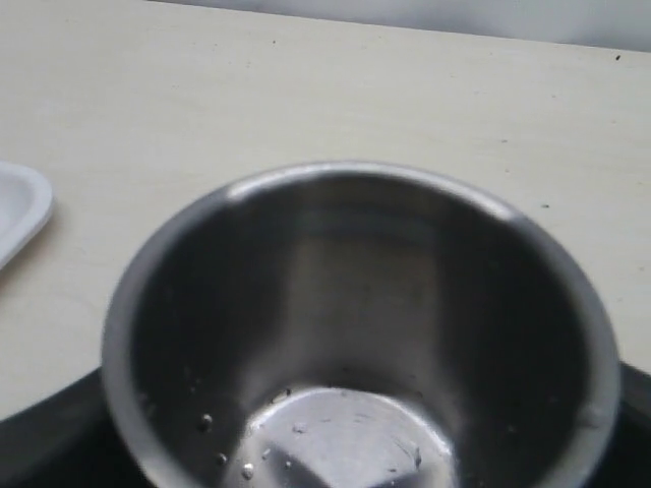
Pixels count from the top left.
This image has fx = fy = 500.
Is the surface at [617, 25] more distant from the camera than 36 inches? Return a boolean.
False
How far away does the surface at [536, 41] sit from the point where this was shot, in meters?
0.398 meters
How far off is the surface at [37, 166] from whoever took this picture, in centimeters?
23.2 centimeters
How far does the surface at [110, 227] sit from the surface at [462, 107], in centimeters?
21.1 centimeters
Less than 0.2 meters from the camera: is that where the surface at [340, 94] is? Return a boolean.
False
